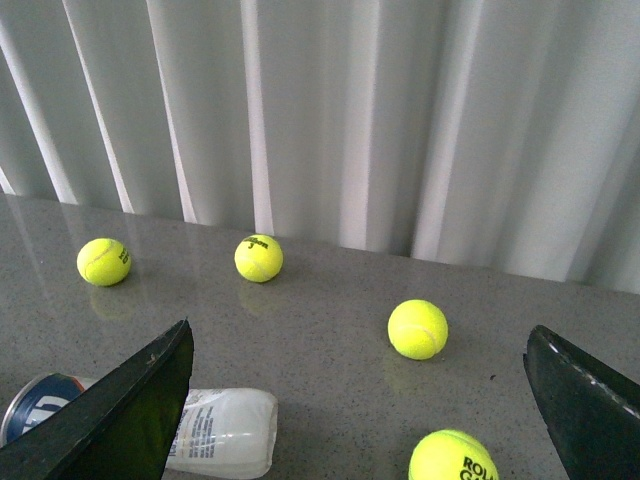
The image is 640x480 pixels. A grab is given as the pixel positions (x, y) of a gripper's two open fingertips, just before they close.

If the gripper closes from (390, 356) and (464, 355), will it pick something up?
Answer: No

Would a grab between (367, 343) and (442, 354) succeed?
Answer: No

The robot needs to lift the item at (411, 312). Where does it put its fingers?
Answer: [[383, 329], [450, 333]]

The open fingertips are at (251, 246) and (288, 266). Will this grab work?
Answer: Yes

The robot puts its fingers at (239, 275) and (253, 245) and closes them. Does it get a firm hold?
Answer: Yes

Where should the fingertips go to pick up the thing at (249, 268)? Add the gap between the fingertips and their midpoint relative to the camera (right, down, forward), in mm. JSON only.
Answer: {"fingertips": [[227, 262], [290, 258]], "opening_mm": 90, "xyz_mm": [-88, 22, 574]}

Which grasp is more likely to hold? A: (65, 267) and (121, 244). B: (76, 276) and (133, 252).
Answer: B

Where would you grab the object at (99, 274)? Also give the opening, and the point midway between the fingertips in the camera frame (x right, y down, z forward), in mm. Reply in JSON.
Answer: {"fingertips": [[73, 270], [135, 258]], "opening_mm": 79, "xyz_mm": [-301, 27, 553]}

